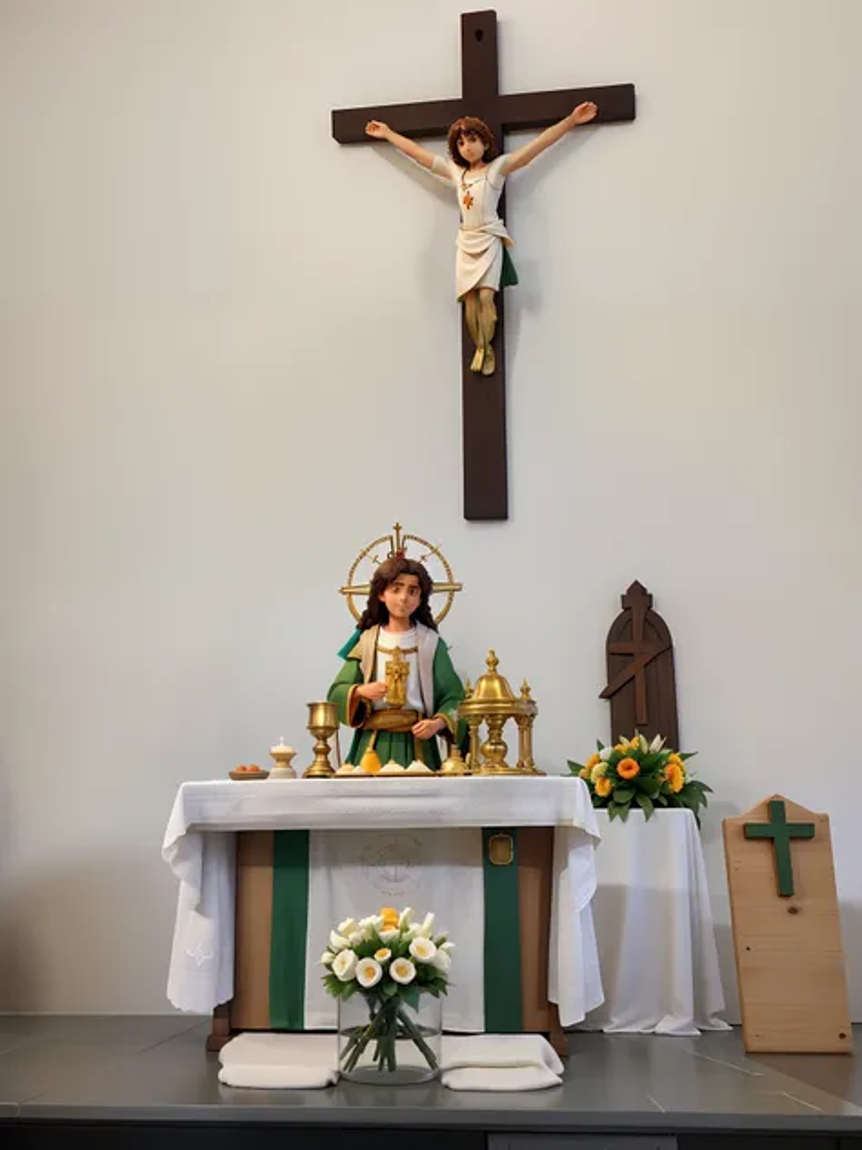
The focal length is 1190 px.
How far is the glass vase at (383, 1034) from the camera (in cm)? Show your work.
Edges: (337, 1039), (441, 1039)
Physical span: about 27.2 cm
Apparent span = 441 - 337 = 104 px
Depth = focal length * physical span / apparent span = 1190 * 27.2 / 104 = 311.2 cm
